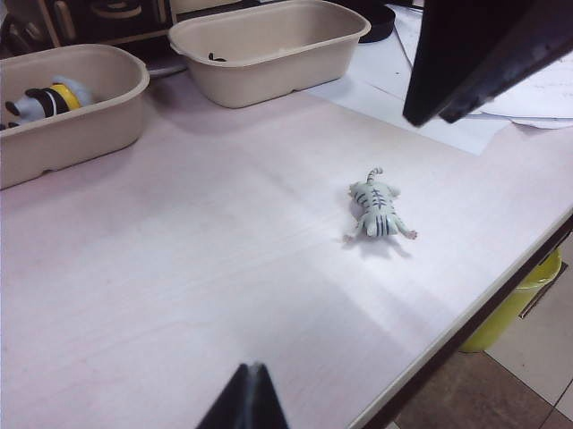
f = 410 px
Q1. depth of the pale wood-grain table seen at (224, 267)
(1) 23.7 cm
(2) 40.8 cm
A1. 1

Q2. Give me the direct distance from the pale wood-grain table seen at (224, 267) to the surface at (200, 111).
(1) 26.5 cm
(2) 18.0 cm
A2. 2

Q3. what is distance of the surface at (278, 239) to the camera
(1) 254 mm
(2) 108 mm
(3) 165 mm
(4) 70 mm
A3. 1

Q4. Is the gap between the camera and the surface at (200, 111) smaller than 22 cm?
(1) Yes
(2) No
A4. 2

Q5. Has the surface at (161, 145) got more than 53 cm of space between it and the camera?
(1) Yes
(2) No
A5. 2

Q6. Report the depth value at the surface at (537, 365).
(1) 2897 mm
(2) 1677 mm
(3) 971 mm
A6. 3

